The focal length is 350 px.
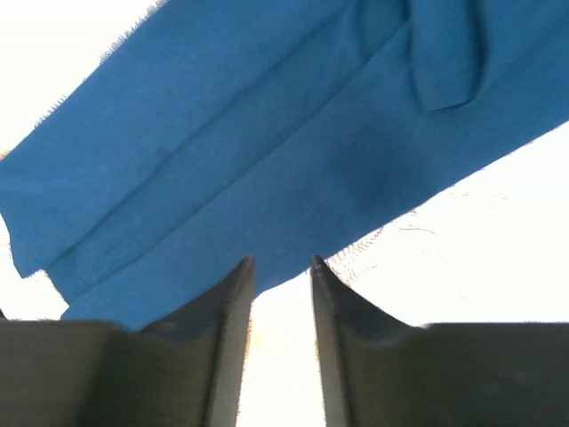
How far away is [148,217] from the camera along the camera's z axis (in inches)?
12.04

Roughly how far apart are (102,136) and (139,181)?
0.048 m

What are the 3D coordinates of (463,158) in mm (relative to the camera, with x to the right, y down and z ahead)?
(124, -41, 240)

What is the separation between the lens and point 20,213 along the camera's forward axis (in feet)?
1.089

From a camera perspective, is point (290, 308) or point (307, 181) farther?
point (290, 308)

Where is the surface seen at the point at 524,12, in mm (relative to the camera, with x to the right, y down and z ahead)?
(142, -121, 204)

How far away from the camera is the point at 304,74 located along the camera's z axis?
0.248m

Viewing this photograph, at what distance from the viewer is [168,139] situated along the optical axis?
284mm

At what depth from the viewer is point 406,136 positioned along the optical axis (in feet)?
0.795

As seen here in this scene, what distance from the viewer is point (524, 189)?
0.239 meters

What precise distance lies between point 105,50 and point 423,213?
285 mm

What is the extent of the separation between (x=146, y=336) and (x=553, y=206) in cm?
28.2

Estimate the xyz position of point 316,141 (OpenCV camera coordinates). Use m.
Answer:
(0.023, -0.055, 0.255)

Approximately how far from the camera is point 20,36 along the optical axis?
11.76 inches

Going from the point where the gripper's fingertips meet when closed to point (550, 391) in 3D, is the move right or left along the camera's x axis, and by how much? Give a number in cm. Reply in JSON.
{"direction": "right", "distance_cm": 2.4}

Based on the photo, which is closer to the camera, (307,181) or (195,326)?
(195,326)

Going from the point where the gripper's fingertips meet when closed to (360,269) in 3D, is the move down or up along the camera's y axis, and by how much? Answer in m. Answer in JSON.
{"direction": "down", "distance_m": 0.022}

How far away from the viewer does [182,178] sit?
290 millimetres

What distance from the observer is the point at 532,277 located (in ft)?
0.820

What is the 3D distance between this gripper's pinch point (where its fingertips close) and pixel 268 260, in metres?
0.141

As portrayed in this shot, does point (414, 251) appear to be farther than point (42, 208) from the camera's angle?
No

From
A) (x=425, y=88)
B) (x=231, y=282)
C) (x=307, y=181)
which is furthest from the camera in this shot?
(x=307, y=181)

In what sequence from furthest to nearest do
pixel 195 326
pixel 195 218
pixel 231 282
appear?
1. pixel 195 218
2. pixel 231 282
3. pixel 195 326

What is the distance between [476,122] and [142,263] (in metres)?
0.292

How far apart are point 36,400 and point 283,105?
9.78 inches

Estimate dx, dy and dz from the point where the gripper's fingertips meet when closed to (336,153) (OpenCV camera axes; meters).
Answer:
(0.039, -0.065, 0.104)

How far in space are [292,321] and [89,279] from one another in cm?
20.1
